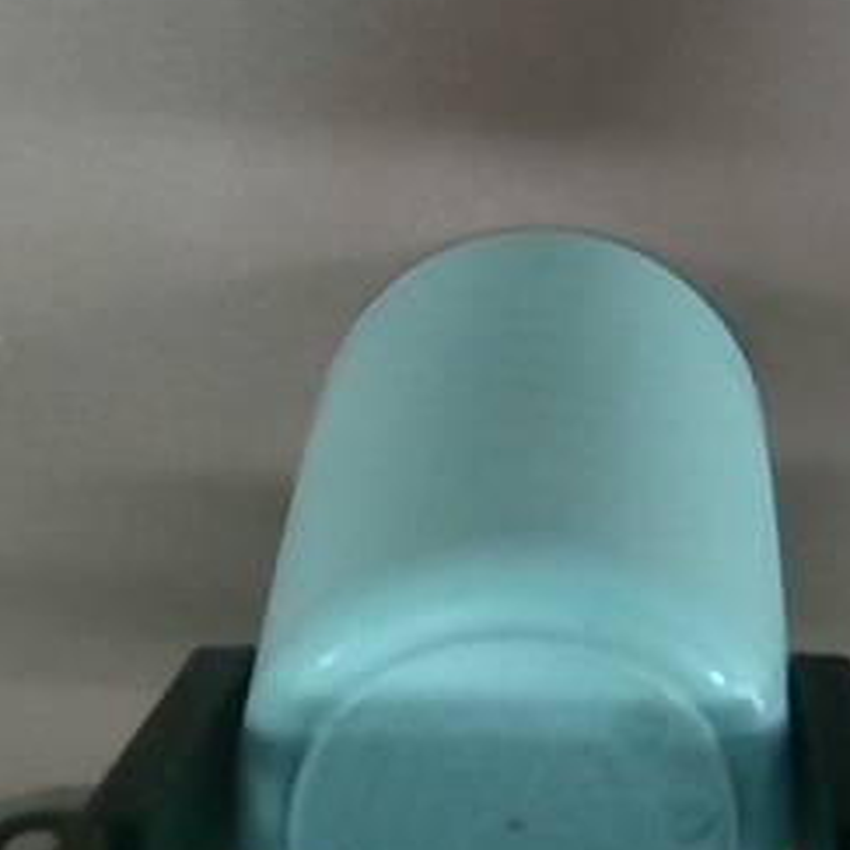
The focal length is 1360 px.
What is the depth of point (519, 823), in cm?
13.2
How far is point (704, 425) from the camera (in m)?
0.17
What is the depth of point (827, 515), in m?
0.21
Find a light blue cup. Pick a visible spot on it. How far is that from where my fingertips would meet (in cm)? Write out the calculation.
Where the fingertips would meet: pixel (531, 722), depth ≈ 16.4 cm
Light blue cup: pixel (515, 802), depth ≈ 13.1 cm
Ahead = object depth - fingertip depth = 13.1 - 16.4 = -3.3 cm
Right of the fingertips ≈ 0.1 cm
Down from the fingertips ≈ -0.4 cm
Total distance = sqrt(ahead^2 + right^2 + down^2) = sqrt((-3.3)^2 + 0.1^2 + (-0.4)^2) = 3.3 cm
